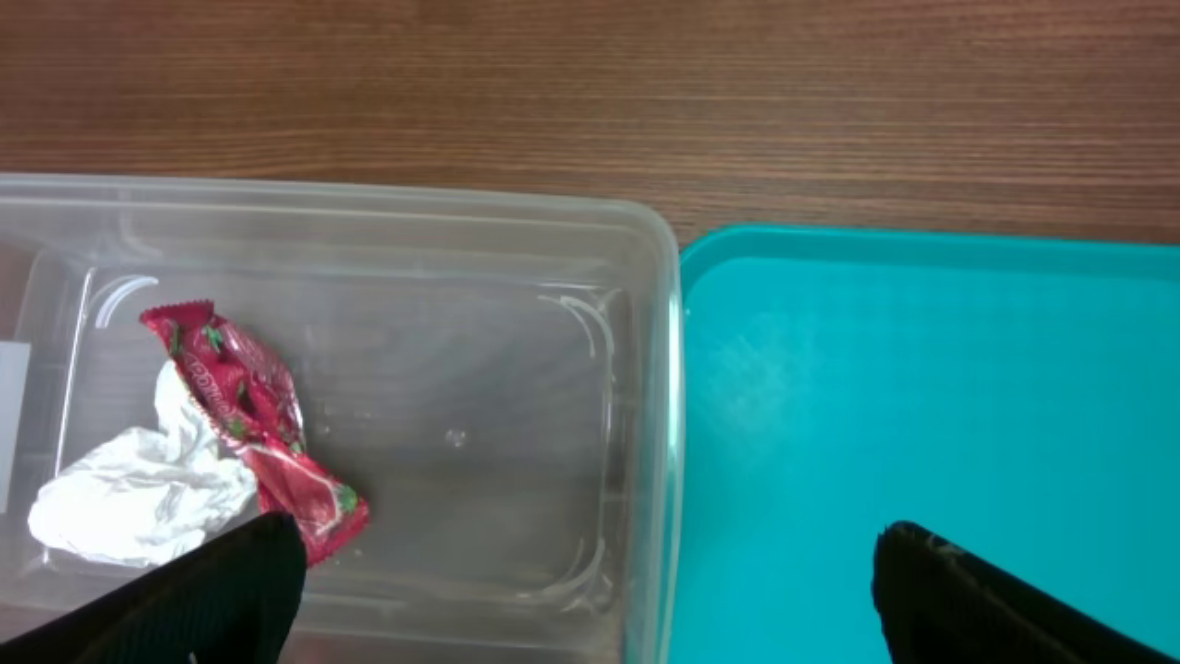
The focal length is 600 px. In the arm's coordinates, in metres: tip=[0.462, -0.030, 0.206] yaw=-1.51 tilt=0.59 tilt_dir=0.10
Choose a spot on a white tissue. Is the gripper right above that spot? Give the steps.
White tissue: at (133, 506)
Spot straight below the gripper: (600, 457)
Gap right in the image ~ -0.196 m
Gap up in the image ~ -0.020 m
Image right, in the arm's axes = (cos(yaw), sin(yaw)) = (cos(-1.51), sin(-1.51)) = (0.061, -0.998)
Image up, in the arm's axes = (-sin(yaw), cos(yaw)) = (0.998, 0.061)
Move = gap right * image right + gap up * image up = -0.196 * (0.061, -0.998) + (-0.020) * (0.998, 0.061) = (-0.032, 0.194) m
New position = tip + move = (0.462, -0.030) + (-0.032, 0.194) = (0.430, 0.164) m
Distance to move = sqrt((-0.032)**2 + 0.194**2) = 0.197 m
Lined up (within 0.02 m)? 0.197 >= 0.02, so no
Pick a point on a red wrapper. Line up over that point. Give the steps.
Red wrapper: at (235, 375)
Spot straight below the gripper: (600, 457)
Gap right in the image ~ -0.166 m
Gap up in the image ~ 0.036 m
Image right, in the arm's axes = (cos(yaw), sin(yaw)) = (cos(-1.51), sin(-1.51)) = (0.061, -0.998)
Image up, in the arm's axes = (-sin(yaw), cos(yaw)) = (0.998, 0.061)
Move = gap right * image right + gap up * image up = -0.166 * (0.061, -0.998) + 0.036 * (0.998, 0.061) = (0.026, 0.168) m
New position = tip + move = (0.462, -0.030) + (0.026, 0.168) = (0.488, 0.138) m
Distance to move = sqrt(0.026**2 + 0.168**2) = 0.170 m
Already lined up (within 0.02 m)? 0.170 >= 0.02, so no
